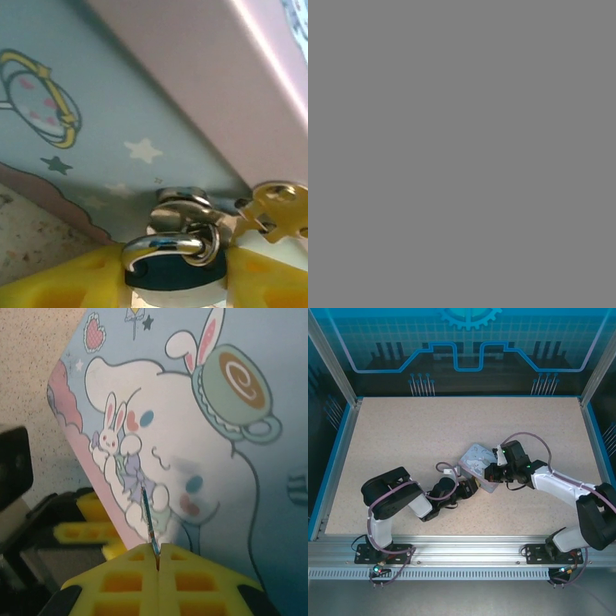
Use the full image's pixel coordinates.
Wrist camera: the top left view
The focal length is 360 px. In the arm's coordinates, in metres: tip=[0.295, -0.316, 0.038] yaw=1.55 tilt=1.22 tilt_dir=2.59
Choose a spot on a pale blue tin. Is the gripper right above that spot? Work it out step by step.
Pale blue tin: at (60, 51)
Where the gripper would land: (176, 265)
Gap right in the image ≈ -0.056 m
Gap up in the image ≈ 0.022 m
Image right, in the arm's axes = (cos(yaw), sin(yaw)) = (cos(1.55), sin(1.55)) = (0.021, 1.000)
Image up, in the arm's axes = (-sin(yaw), cos(yaw)) = (-1.000, 0.021)
Move = gap right × image right + gap up × image up = -0.056 × (0.021, 1.000) + 0.022 × (-1.000, 0.021) = (-0.023, -0.056) m
New position = tip + move = (0.295, -0.316) + (-0.023, -0.056) = (0.272, -0.372) m
Length of the move = √((-0.023)² + (-0.056)²) = 0.061 m
Lined up (within 0.02 m)? 0.061 ≥ 0.02, so no
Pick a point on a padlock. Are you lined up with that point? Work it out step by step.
Padlock: at (177, 275)
Where the gripper would land: (176, 265)
Gap right in the image ≈ -0.010 m
Gap up in the image ≈ -0.003 m
Image right, in the arm's axes = (cos(yaw), sin(yaw)) = (cos(1.55), sin(1.55)) = (0.021, 1.000)
Image up, in the arm's axes = (-sin(yaw), cos(yaw)) = (-1.000, 0.021)
Move = gap right × image right + gap up × image up = -0.010 × (0.021, 1.000) + (-0.003) × (-1.000, 0.021) = (0.003, -0.010) m
New position = tip + move = (0.295, -0.316) + (0.003, -0.010) = (0.298, -0.326) m
Length of the move = √(0.003² + (-0.010)²) = 0.010 m
Lined up (within 0.02 m)? 0.010 < 0.02, so yes
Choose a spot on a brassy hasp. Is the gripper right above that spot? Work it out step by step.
Brassy hasp: at (292, 210)
Where the gripper would land: (176, 265)
Gap right in the image ≈ -0.012 m (as if seen from straight overhead; perspective puts the point's pixel right of the landing spot)
Gap up in the image ≈ 0.007 m
Image right, in the arm's axes = (cos(yaw), sin(yaw)) = (cos(1.55), sin(1.55)) = (0.021, 1.000)
Image up, in the arm's axes = (-sin(yaw), cos(yaw)) = (-1.000, 0.021)
Move = gap right × image right + gap up × image up = -0.012 × (0.021, 1.000) + 0.007 × (-1.000, 0.021) = (-0.007, -0.012) m
New position = tip + move = (0.295, -0.316) + (-0.007, -0.012) = (0.288, -0.328) m
Length of the move = √((-0.007)² + (-0.012)²) = 0.014 m
Lined up (within 0.02 m)? 0.014 < 0.02, so yes
